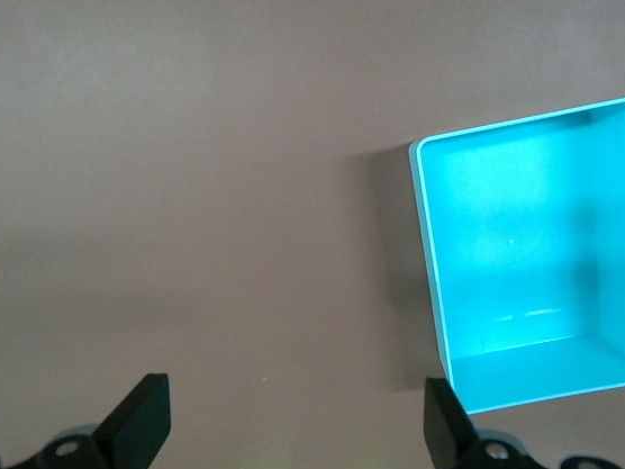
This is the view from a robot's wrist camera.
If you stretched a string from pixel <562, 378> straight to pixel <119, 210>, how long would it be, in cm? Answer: 57.8 cm
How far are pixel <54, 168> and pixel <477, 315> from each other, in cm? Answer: 56.9 cm
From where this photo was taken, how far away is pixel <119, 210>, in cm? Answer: 55.0 cm
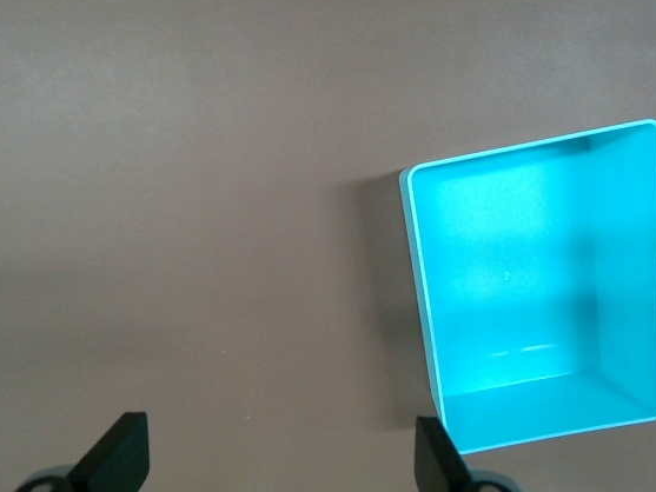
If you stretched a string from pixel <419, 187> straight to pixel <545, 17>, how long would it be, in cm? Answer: 22.4 cm
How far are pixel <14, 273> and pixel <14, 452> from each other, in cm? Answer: 25.3 cm
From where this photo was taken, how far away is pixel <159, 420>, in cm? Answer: 58.6 cm
